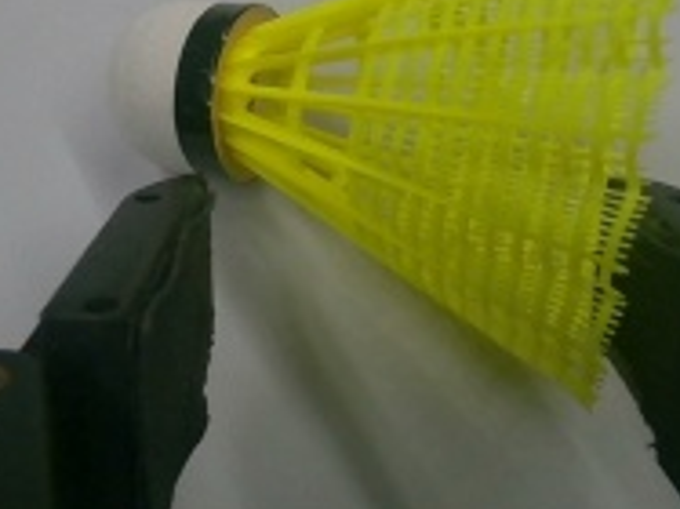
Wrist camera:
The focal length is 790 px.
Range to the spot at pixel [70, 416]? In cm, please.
Roughly 7 centimetres
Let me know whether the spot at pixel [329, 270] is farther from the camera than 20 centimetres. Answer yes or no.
No
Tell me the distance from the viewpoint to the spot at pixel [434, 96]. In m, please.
Roughly 0.09 metres
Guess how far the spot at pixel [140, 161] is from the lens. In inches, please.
Roughly 5 inches
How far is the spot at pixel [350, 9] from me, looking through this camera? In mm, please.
Roughly 98 millimetres
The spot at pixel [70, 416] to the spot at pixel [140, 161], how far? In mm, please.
Roughly 72 millimetres
